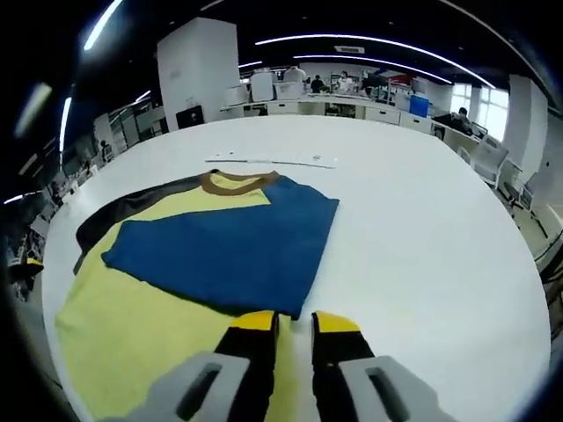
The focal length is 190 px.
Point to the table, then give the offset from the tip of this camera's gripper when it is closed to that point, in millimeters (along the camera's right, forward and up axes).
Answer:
(422,228), offset (148, 56, 52)

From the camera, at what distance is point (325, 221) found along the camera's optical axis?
0.194 metres

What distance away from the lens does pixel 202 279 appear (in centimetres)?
14.6

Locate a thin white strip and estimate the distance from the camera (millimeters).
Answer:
(272,161), 342 millimeters

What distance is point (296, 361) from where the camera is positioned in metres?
0.099

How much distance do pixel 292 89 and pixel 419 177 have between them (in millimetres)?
2094

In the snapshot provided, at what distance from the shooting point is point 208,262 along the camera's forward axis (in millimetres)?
160

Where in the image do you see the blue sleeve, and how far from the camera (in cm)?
[219,251], 16.9 cm

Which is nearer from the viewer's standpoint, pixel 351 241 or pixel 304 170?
pixel 351 241

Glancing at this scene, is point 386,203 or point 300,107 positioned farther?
point 300,107

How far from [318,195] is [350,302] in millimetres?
142

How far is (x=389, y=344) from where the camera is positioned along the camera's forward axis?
0.100 metres

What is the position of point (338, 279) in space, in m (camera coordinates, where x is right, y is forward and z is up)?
(0.040, 0.148, -0.045)

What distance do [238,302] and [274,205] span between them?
0.127m

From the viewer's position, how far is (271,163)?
1.098ft

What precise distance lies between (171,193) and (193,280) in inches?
8.13

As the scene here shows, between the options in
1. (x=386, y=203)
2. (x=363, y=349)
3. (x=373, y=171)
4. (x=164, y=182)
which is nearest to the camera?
(x=363, y=349)

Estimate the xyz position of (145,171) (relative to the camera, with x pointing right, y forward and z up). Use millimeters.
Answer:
(-446, 423, 165)

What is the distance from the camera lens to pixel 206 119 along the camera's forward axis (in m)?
2.159

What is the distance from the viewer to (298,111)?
1871 mm
